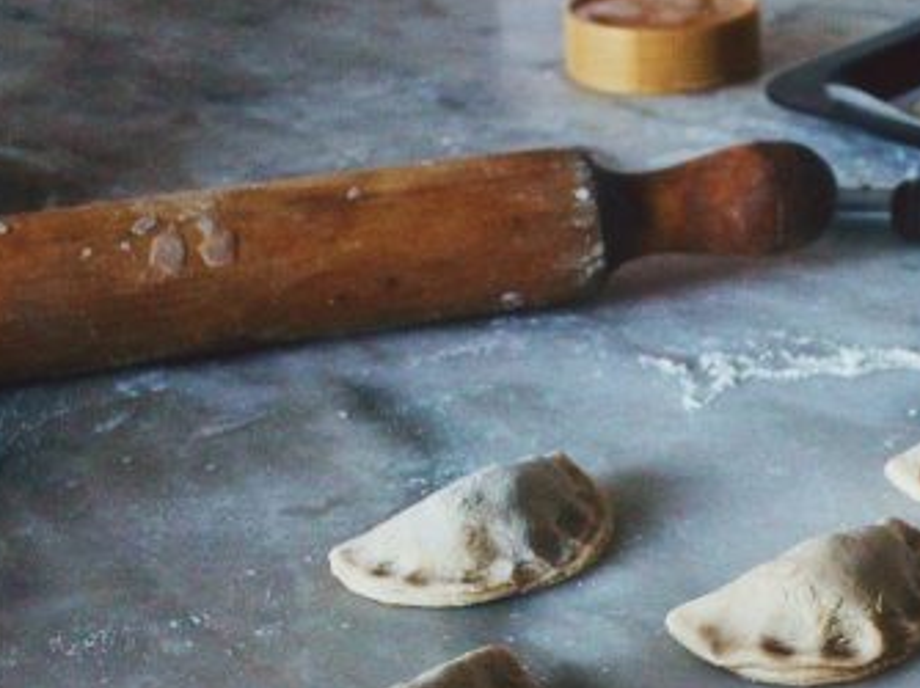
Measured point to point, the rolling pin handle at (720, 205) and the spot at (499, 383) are 10.3 centimetres apart.
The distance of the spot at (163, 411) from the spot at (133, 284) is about 4.0 centimetres.
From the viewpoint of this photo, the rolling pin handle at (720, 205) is 90.2 centimetres away.
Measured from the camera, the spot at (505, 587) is 75.7 centimetres away.
